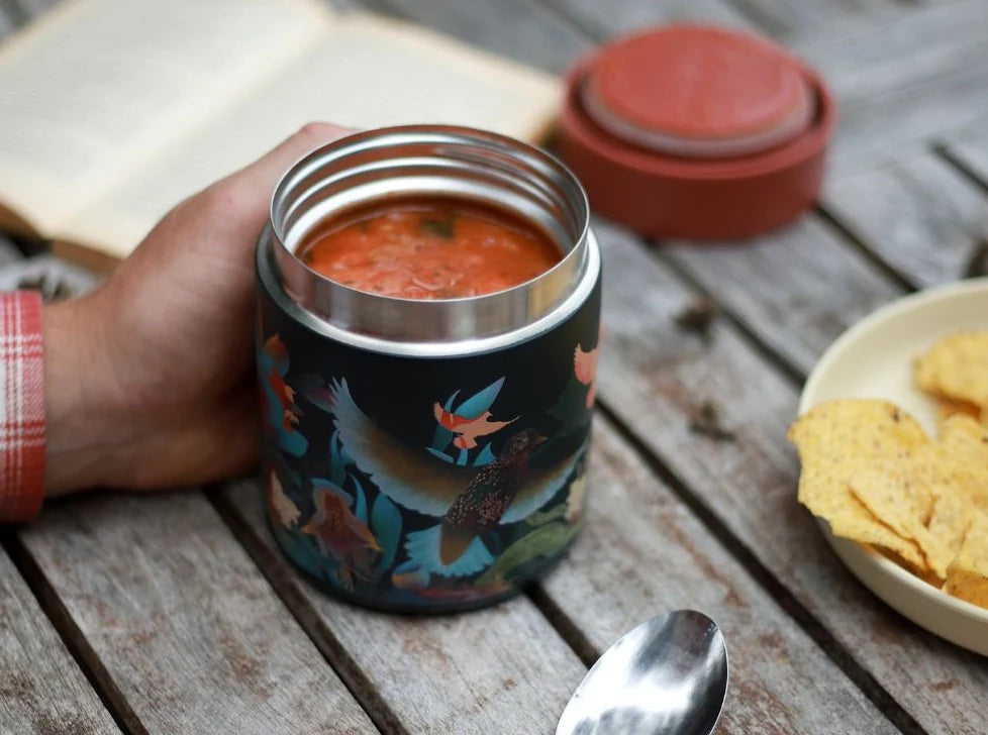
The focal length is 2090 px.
Is it the case that the food canister lies farther from the camera than the red lid located at (697, 132)?
A) No B) Yes
-> A
How far back from the lens is the point at (823, 417)?
A) 29cm B) 62cm C) 14cm D) 7cm
-> B
How far from the camera would you say the tortilla chip located at (848, 456) is?
A) 61cm B) 143cm C) 220cm D) 93cm
-> A
